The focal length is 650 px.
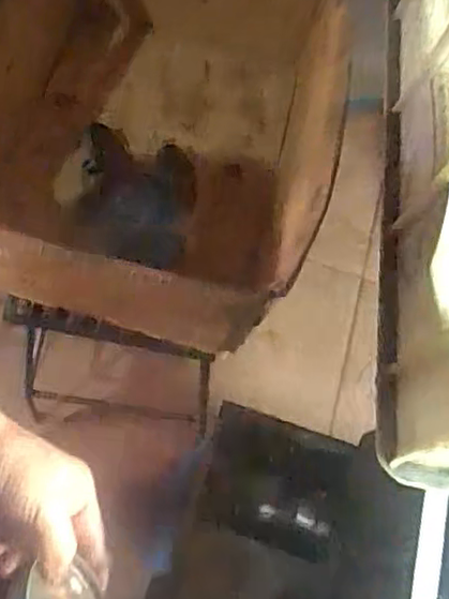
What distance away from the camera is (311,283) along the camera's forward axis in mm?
1556

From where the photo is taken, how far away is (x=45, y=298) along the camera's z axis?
0.69 meters

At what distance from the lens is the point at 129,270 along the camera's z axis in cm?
57.0

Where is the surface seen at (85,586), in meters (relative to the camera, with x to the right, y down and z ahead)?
(-0.091, 0.177, 0.434)

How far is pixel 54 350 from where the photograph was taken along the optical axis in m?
1.40

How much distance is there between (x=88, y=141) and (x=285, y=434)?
0.42m

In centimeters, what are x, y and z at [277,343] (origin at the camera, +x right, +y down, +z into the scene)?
(10.7, 8.6, 149.6)

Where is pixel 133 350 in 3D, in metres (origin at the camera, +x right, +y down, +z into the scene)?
(-0.202, 0.102, 1.408)

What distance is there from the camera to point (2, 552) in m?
0.40

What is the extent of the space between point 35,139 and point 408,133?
0.51m

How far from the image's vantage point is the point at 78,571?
1.422 ft

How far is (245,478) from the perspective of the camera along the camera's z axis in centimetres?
63.2

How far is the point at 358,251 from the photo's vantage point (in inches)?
62.23

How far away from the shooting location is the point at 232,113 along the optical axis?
0.94m

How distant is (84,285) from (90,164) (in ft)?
0.74

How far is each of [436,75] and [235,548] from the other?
42.0 centimetres
